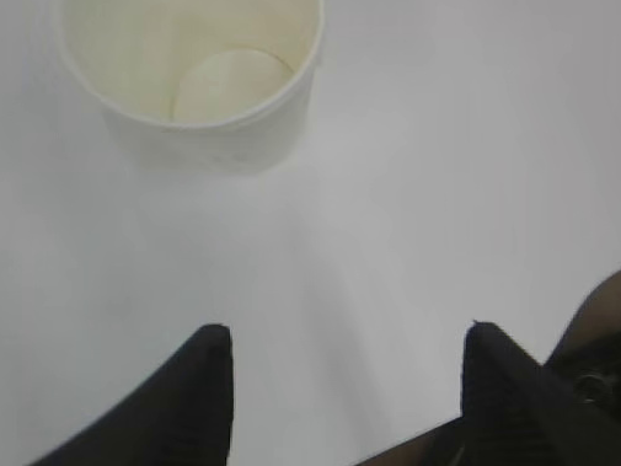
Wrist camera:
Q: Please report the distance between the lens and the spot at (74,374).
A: Estimated at 9.2 inches.
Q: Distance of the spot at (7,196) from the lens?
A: I'd say 9.6 inches.
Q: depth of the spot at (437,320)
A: I'd say 9.2 inches.
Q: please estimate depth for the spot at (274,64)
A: The camera is 9.6 inches from the spot at (274,64).
